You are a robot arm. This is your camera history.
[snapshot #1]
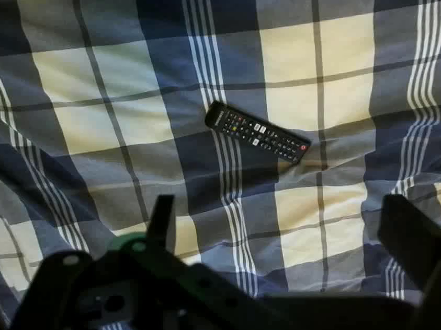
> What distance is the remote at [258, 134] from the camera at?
Approximately 60.3 cm.
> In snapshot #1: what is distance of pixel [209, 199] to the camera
I'd estimate 65.6 cm.
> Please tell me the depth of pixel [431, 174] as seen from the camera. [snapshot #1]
Around 67.5 cm.
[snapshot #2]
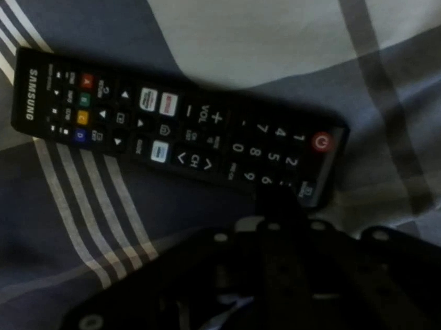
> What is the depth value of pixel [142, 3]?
I'd estimate 16.7 cm.
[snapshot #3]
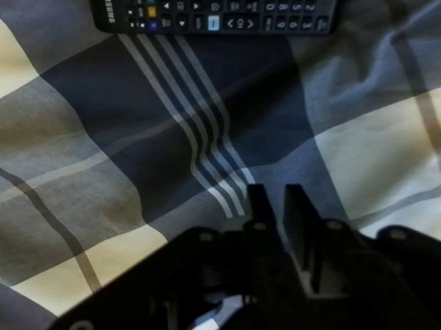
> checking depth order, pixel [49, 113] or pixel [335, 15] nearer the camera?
Pixel [335, 15], it seems.
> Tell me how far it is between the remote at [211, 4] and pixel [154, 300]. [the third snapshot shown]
20.6 cm or so.
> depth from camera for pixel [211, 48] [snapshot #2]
About 17.1 cm from the camera.
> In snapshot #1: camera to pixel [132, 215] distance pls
Roughly 64.6 cm from the viewpoint.
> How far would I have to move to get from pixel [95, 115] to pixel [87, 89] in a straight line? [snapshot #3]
I get 2.0 cm.
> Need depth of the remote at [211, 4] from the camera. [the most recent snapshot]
Its depth is about 24.7 cm.
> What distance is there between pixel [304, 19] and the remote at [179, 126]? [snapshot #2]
Around 7.3 cm.
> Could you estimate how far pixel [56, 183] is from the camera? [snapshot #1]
Around 59.3 cm.
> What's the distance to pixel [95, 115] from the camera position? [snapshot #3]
It's about 28.6 cm away.
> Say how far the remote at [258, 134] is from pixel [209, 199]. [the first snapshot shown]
~14.2 cm
